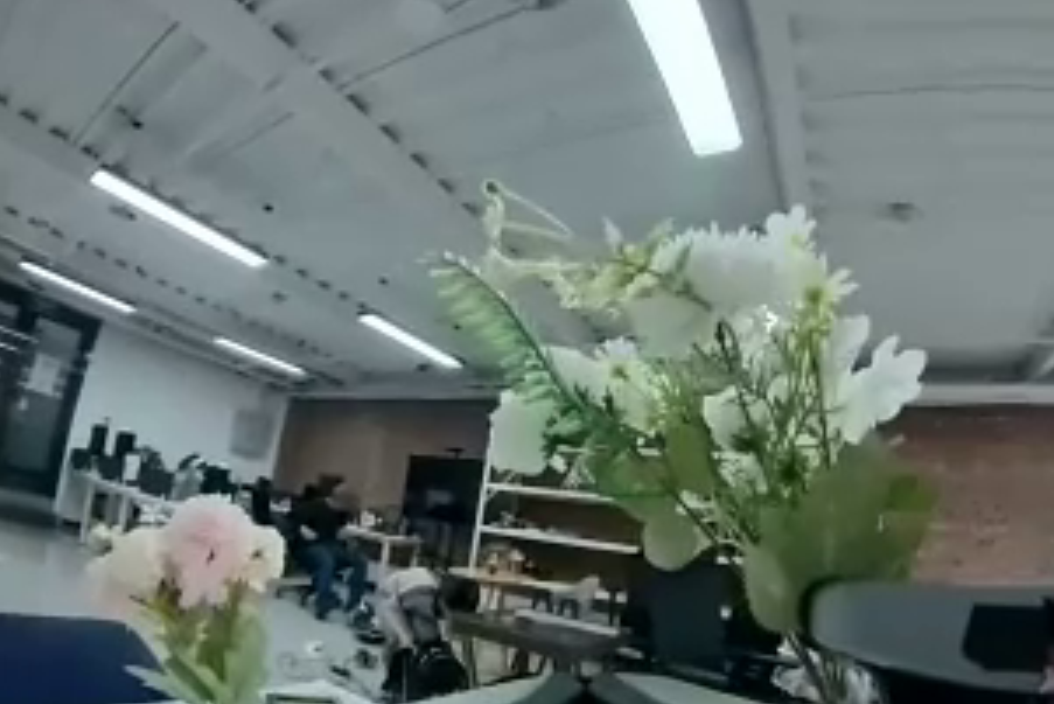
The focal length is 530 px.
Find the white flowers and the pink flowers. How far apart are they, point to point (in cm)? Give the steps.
White flowers: at (719, 380), depth ~ 23.4 cm
Pink flowers: at (190, 576), depth ~ 31.6 cm
Offset across the image ~ 36.2 cm
Depth offset = 31.6 - 23.4 = 8.2 cm
Distance = sqrt(offset across the image**2 + depth offset**2) = sqrt(36.2**2 + 8.2**2) = 37.1 cm
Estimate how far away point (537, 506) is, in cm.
448.6
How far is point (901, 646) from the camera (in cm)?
14.9
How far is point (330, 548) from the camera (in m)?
4.470
